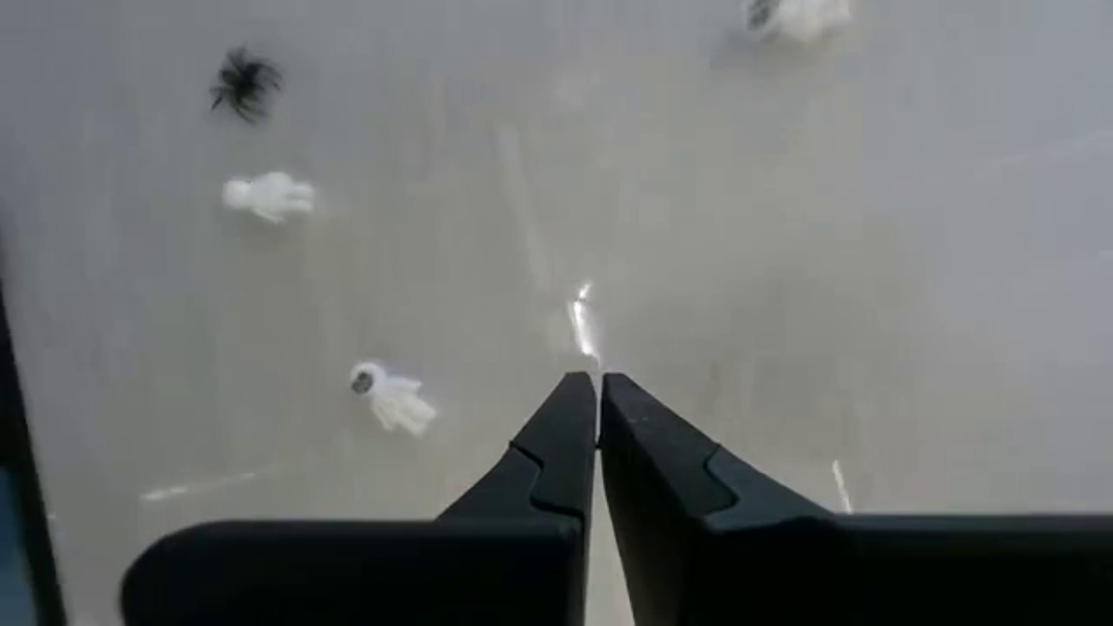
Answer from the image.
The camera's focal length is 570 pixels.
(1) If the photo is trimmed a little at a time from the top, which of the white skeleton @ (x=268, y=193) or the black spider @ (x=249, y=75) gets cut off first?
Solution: the black spider
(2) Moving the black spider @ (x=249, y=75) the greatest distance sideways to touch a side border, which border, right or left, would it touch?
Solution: right
